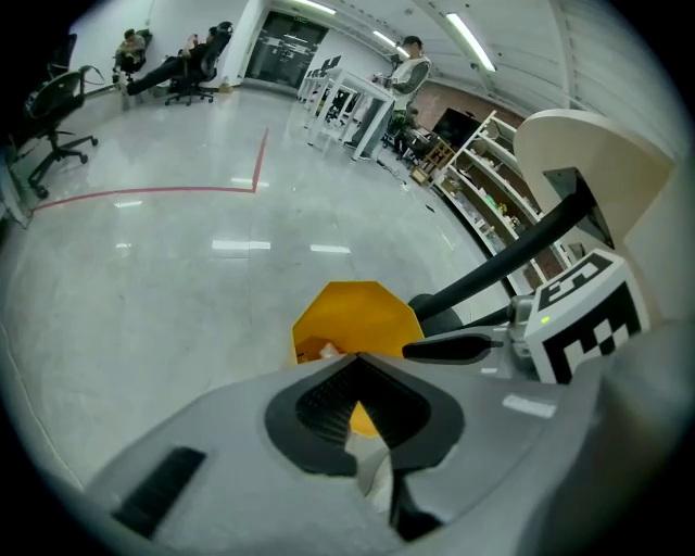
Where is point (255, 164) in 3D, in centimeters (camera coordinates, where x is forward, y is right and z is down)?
(77.4, -57.2, -63.7)

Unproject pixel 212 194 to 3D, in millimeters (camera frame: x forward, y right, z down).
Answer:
(531, -601, -333)

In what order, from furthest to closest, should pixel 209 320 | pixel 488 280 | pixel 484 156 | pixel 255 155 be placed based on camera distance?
1. pixel 484 156
2. pixel 255 155
3. pixel 488 280
4. pixel 209 320

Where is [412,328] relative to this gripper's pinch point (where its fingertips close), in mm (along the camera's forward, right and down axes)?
(184, 104, 53)

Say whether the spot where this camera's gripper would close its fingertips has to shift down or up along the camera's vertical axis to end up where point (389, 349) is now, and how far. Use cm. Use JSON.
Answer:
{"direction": "down", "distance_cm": 12.2}

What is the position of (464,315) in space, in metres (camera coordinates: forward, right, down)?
(0.941, 0.730, 0.281)

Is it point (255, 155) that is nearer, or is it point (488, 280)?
point (488, 280)

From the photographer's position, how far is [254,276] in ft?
1.531

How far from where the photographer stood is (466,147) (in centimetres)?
222.4

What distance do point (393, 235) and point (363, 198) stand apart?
0.361 metres

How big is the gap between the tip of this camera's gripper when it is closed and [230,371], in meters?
0.409

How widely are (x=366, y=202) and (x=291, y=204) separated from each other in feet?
1.837

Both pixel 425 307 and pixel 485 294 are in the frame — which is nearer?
pixel 425 307

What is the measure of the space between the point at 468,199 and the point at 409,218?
256.7 cm

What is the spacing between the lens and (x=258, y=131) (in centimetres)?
105.0

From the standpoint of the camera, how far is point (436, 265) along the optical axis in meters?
1.078

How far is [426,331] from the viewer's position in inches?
27.78

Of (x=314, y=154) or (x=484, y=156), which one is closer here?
(x=314, y=154)

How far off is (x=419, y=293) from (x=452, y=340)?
0.708 m

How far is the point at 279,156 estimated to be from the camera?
93.5 cm

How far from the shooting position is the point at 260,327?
0.401m

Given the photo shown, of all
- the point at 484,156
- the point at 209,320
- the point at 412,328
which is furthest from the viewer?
the point at 484,156

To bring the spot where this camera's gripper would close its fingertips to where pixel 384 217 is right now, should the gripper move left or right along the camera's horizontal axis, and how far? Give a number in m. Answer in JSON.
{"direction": "right", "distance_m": 0.211}

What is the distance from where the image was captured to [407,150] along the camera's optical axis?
3140mm

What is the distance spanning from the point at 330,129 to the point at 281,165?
203.6 centimetres

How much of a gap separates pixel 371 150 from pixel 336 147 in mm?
435

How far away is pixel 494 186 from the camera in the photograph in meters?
2.273
